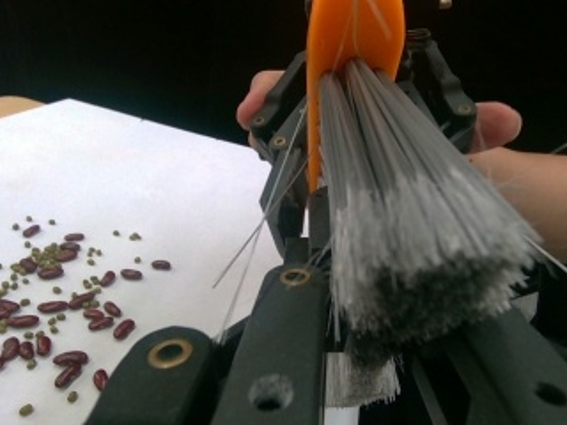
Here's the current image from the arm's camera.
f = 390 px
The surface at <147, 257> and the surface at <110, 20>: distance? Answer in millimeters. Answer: 995 mm or so.
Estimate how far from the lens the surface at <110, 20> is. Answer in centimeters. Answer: Roughly 108.2 cm from the viewpoint.
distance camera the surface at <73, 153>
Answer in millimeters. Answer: It's about 482 mm away.
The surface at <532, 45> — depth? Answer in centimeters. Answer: About 93.8 cm.
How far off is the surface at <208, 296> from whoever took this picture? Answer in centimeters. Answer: I'd say 31.3 cm.
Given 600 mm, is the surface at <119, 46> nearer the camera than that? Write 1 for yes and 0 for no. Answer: 0
